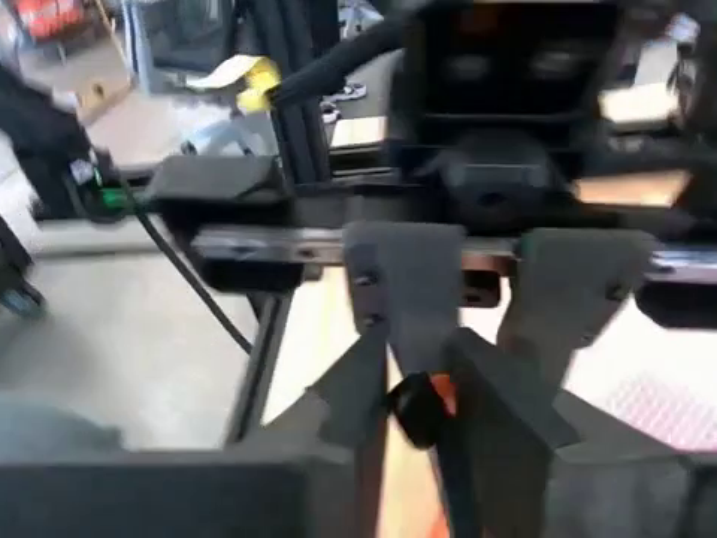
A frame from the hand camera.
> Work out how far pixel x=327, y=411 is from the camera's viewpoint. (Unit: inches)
2.6 in or so.
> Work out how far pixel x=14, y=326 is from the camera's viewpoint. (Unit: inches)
58.5 in or so.
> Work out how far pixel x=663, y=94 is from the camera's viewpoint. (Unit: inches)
19.2 in or so.
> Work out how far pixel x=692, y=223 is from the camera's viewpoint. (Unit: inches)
4.6 in or so.
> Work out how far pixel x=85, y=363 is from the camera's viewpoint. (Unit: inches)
52.4 in or so.
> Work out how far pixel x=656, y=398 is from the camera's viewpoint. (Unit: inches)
9.6 in or so.
